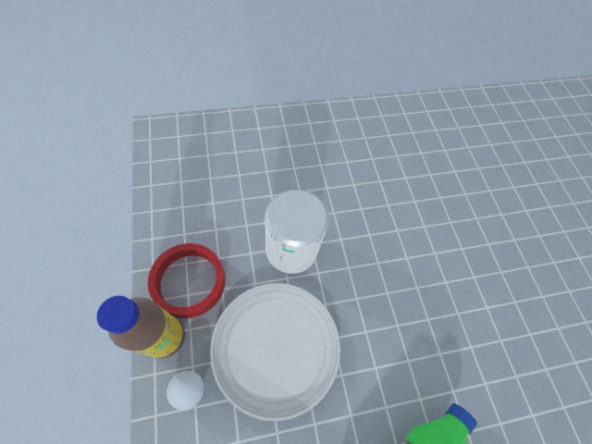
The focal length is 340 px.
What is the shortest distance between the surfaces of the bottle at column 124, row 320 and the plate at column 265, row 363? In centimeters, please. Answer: 3.6
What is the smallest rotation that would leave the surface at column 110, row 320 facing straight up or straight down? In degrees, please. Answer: 0
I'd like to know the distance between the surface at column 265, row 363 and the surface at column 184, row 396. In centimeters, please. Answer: 9.9
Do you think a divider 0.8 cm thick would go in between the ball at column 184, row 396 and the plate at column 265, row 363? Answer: yes
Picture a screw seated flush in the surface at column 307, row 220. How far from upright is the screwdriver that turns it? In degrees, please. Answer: 0
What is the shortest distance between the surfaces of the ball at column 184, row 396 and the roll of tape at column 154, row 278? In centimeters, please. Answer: 6.3
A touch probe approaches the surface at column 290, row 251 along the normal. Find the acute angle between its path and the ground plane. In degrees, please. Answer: 0
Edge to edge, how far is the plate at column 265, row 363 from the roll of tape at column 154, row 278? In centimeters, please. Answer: 1.7
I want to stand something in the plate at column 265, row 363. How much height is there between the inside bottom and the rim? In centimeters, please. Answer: 1.0
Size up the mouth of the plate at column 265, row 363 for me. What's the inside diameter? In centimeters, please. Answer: 15.3
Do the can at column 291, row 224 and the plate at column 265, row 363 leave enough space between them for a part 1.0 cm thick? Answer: yes
